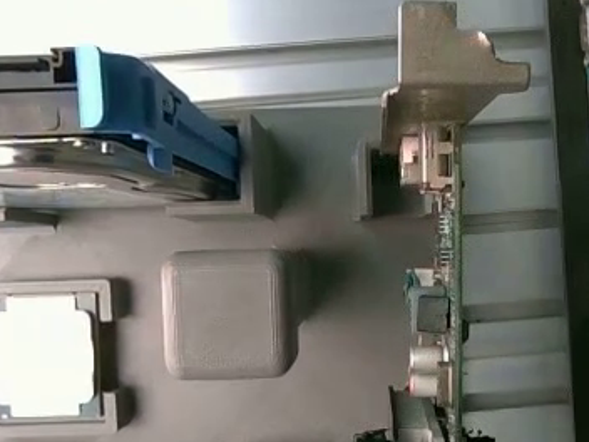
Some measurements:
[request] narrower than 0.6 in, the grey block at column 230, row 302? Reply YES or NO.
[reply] NO
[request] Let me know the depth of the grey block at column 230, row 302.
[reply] The grey block at column 230, row 302 lies at roughly 0.146 m from the camera.
